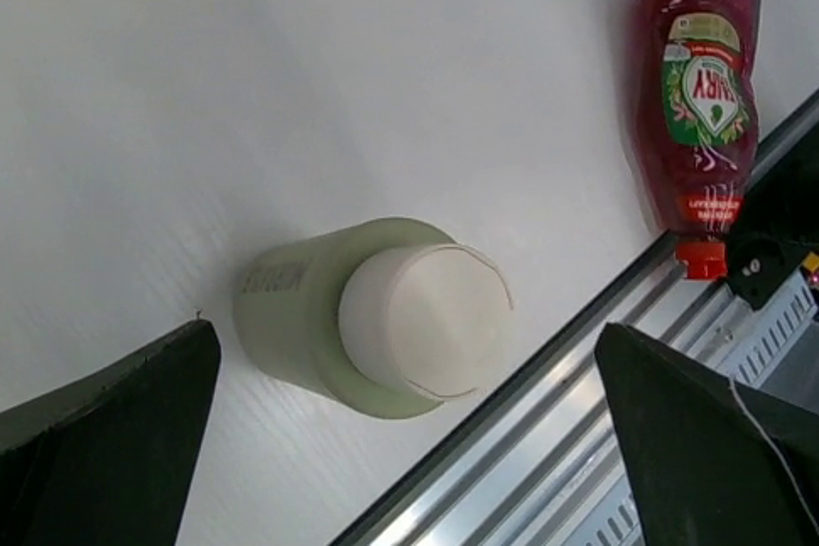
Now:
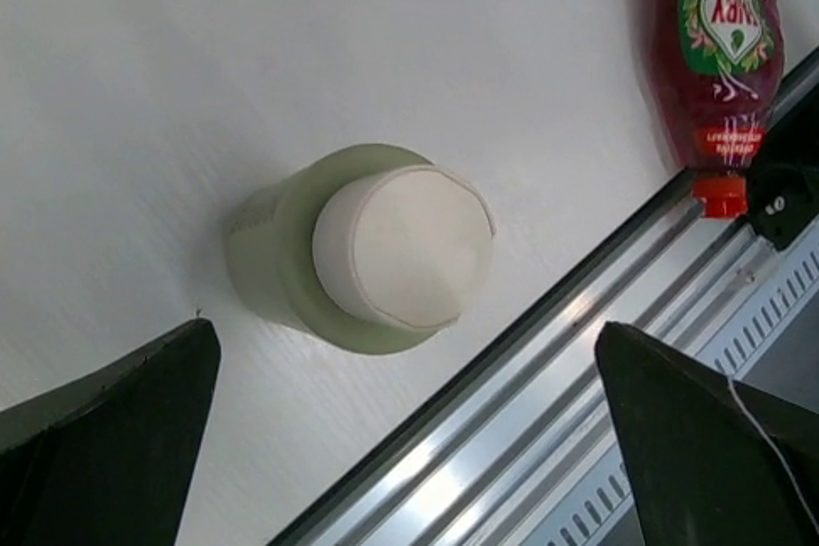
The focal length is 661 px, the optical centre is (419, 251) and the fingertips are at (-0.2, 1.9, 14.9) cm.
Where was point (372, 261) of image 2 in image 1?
[402, 334]
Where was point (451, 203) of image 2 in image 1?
[477, 281]
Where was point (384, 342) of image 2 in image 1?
[399, 406]
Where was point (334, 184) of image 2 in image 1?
[361, 257]
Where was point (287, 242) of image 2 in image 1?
[314, 310]
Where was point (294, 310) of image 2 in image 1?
[317, 372]
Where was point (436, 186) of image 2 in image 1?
[463, 265]
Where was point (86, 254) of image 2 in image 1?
[96, 307]
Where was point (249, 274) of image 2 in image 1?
[260, 334]
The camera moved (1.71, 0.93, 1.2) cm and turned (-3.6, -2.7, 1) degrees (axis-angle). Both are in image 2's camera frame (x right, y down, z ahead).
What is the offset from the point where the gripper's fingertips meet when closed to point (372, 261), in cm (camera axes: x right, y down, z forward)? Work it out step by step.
Same point in image 1: (402, 334)
Lens distortion: small
With the camera's turn undone = (402, 334) rotated by (3.6, 2.7, -1) degrees = (434, 292)
Parallax in x = 434 - 372 = 62 px
Pixels from centre = 434 - 419 = 15 px
Depth = (focal length * move right - pixels from centre * move ahead) / parallax = (661 * 1.71 - 15 * 1.2) / 62 = (1130.31 - 18) / 62 = 1112.31 / 62 = 17.9 cm
Right of the camera = (x - centre x) * depth / focal length = (372 - 419) * 17.9 / 661 = -1.3 cm
Down from the camera = (y - centre y) * depth / focal length = (261 - 251) * 17.9 / 661 = 0.3 cm
From the fingertips = (right, down, depth) - fingertips = (-1.3, 0.3, 17.9) - (-0.2, 1.9, 14.9) = (-1.1, -1.6, 3.0) cm
Is that point where the fingertips would close? no
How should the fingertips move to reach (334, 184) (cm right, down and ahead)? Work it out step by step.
Same point in image 1: (361, 257)
Lens distortion: small
With the camera's turn undone = (361, 257) rotated by (3.6, 2.7, -1) degrees = (392, 216)
Parallax in x = 392 - 334 = 58 px
Pixels from centre = 392 - 419 = -27 px
Depth = (focal length * move right - pixels from centre * move ahead) / parallax = (661 * 1.71 - (-27) * 1.2) / 58 = (1130.31 - (-32.4)) / 58 = 1162.71 / 58 = 20.0 cm
Right of the camera = (x - centre x) * depth / focal length = (334 - 419) * 20.0 / 661 = -2.6 cm
Down from the camera = (y - centre y) * depth / focal length = (184 - 251) * 20.0 / 661 = -2.0 cm
From the fingertips = (right, down, depth) - fingertips = (-2.6, -2.0, 20.0) - (-0.2, 1.9, 14.9) = (-2.4, -3.9, 5.1) cm
Is that point where the fingertips would close? no
